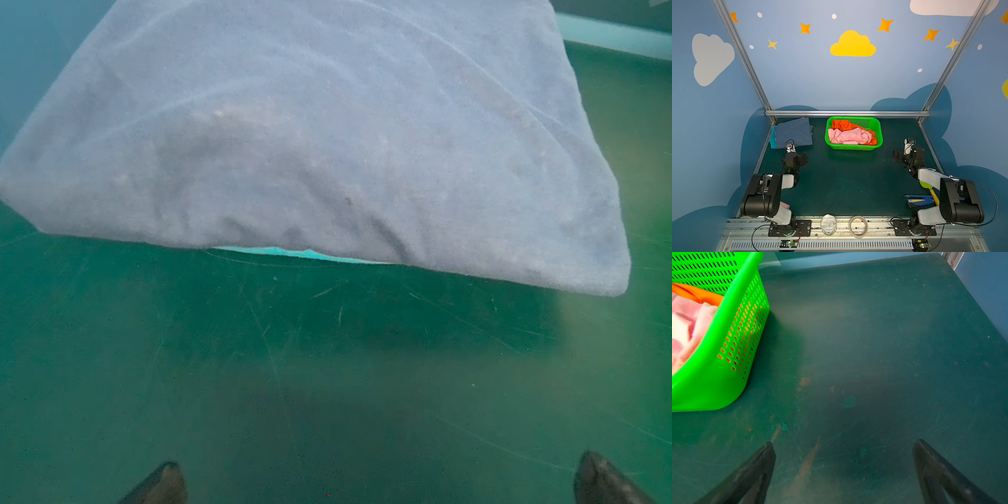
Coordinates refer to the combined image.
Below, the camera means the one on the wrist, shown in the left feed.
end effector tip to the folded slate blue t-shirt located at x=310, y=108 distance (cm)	10
